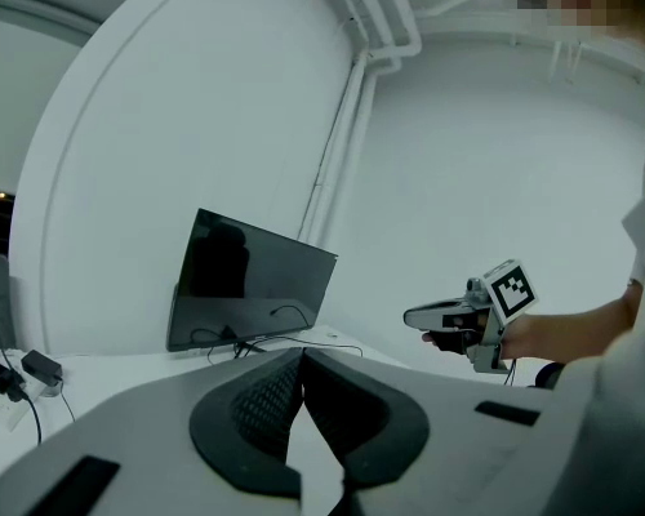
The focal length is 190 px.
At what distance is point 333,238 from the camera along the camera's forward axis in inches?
45.82

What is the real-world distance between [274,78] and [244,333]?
1017 millimetres

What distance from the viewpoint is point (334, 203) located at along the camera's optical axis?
3.853ft

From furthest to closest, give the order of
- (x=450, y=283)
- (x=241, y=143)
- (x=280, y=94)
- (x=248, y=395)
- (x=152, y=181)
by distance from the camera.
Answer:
1. (x=450, y=283)
2. (x=280, y=94)
3. (x=241, y=143)
4. (x=152, y=181)
5. (x=248, y=395)

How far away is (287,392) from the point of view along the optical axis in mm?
86

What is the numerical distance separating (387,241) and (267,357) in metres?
1.150

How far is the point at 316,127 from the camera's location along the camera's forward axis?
0.932 metres

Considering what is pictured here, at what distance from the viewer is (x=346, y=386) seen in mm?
73

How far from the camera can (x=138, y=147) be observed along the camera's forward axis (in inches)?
13.67

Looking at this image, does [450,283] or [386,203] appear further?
[386,203]

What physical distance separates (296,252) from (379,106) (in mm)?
1413

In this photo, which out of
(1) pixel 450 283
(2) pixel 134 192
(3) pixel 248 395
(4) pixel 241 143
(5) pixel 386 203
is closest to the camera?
(3) pixel 248 395

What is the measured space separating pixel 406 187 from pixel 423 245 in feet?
1.223

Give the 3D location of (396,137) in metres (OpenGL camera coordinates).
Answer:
(0.526, 0.824, -1.185)

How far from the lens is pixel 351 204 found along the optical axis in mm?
1260

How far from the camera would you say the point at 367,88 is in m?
1.197

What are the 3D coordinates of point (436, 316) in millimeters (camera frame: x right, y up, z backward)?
(172, -87, -268)

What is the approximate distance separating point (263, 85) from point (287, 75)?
0.173 meters

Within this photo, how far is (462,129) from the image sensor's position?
100.1 centimetres

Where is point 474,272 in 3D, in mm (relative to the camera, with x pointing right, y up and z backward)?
(827, -82, -935)

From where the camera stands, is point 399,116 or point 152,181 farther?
point 399,116

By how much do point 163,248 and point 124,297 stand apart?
0.630 feet
